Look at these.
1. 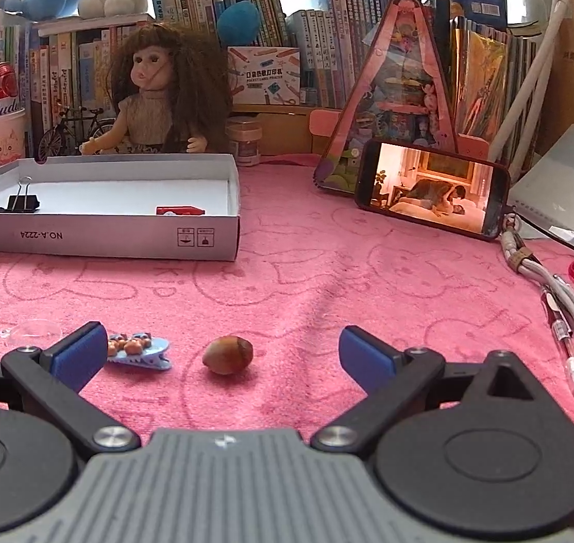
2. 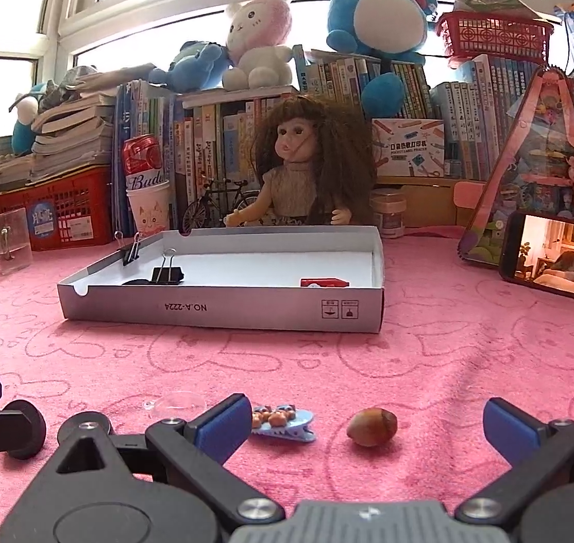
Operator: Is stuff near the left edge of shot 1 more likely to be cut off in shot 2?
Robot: no
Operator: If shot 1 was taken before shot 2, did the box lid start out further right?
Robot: no
